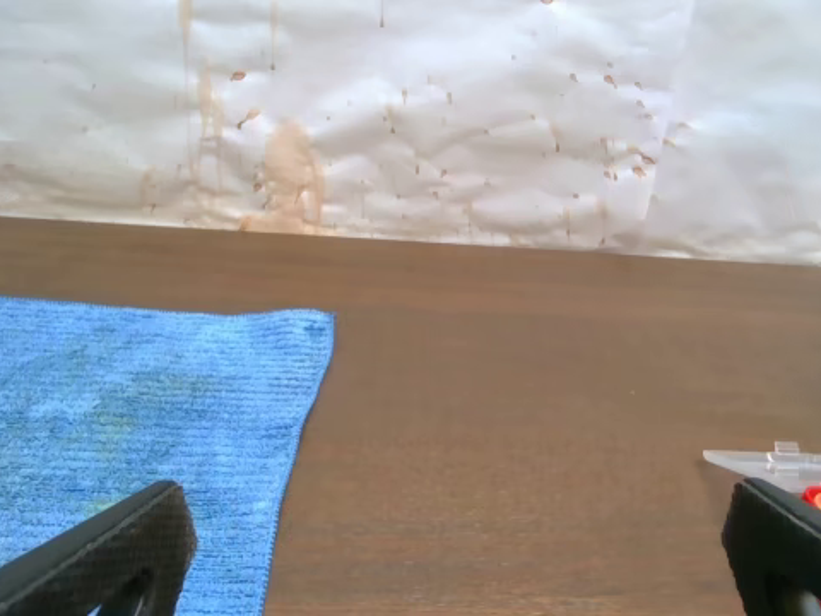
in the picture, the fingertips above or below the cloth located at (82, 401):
below
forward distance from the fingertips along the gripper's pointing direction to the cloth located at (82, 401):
200 mm
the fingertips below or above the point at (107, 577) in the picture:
above
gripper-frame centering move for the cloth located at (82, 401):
left 242 mm and down 133 mm
